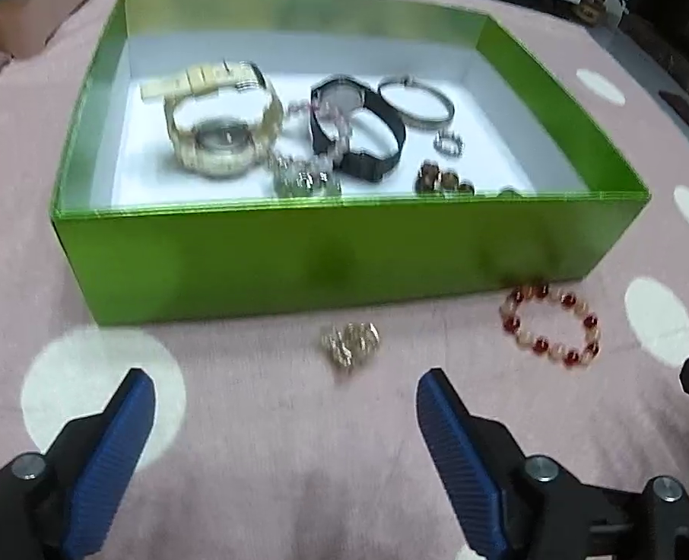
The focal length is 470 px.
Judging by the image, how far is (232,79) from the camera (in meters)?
0.215

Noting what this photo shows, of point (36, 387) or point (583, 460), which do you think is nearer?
point (36, 387)

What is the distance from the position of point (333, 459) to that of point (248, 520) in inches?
1.66

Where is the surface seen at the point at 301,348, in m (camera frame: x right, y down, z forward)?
(-0.019, 0.030, 0.205)

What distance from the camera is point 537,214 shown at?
0.192 meters

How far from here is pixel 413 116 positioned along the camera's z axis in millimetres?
311

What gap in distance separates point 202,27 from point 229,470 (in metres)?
0.272

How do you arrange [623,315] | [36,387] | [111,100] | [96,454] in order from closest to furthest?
[96,454] < [36,387] < [111,100] < [623,315]

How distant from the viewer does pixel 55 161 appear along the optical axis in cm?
23.6

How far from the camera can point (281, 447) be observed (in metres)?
0.178

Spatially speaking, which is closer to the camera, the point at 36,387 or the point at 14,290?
the point at 36,387

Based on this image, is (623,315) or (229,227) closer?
(229,227)

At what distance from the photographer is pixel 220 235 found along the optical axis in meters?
0.155

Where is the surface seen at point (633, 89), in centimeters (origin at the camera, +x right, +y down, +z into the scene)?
(39.9, -24.4, 50.5)

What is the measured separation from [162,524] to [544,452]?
0.170 m

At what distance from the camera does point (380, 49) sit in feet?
1.063

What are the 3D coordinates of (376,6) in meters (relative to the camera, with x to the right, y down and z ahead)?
(0.028, -0.194, 0.293)

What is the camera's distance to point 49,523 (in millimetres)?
58

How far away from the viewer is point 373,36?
313 mm

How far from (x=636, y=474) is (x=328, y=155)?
0.806ft

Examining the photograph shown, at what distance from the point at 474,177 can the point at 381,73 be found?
11.8 centimetres

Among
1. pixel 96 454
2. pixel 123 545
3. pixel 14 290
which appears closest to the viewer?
pixel 96 454

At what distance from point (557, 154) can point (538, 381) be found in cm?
14.9
